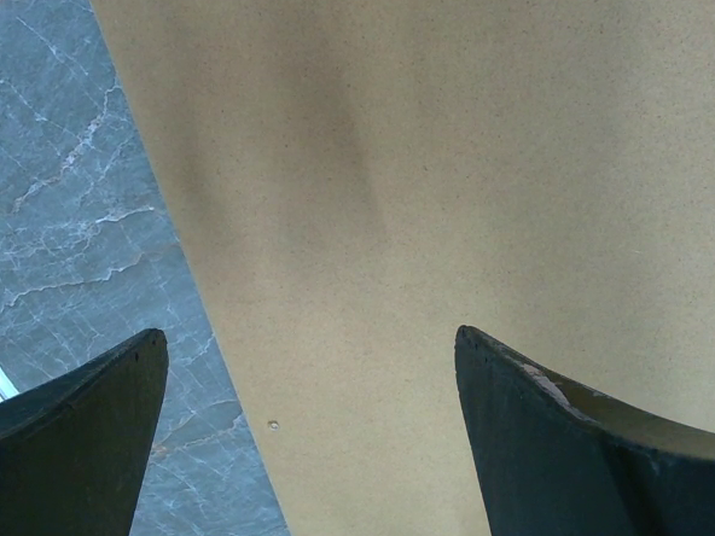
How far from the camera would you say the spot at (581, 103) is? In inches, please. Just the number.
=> 6.7
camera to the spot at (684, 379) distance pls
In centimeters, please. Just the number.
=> 22.1
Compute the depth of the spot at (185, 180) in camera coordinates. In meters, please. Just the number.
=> 0.186
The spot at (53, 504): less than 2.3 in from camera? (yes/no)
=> no
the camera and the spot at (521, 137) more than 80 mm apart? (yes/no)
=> yes
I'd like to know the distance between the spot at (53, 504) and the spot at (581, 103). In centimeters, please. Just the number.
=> 17.6
